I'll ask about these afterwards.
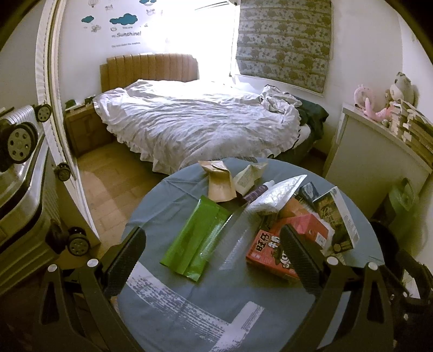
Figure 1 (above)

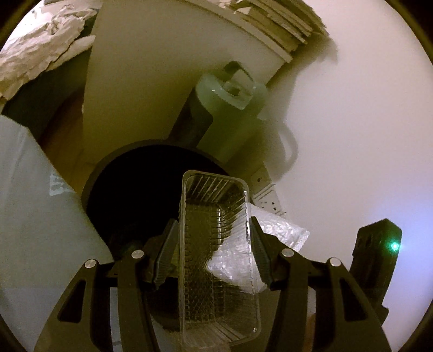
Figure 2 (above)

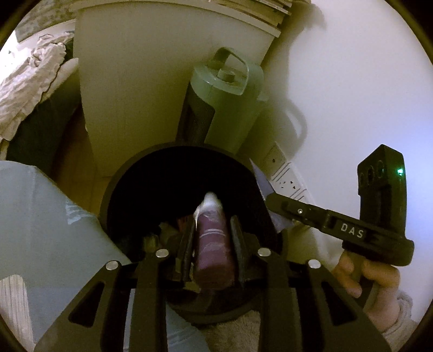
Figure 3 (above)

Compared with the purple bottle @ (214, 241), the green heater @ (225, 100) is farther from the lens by 21.1 centimeters.
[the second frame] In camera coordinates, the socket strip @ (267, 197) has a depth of 46.4 centimeters.
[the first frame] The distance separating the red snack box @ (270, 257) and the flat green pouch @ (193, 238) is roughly 11.9 centimeters.
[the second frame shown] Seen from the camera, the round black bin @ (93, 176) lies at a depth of 16.2 centimeters.
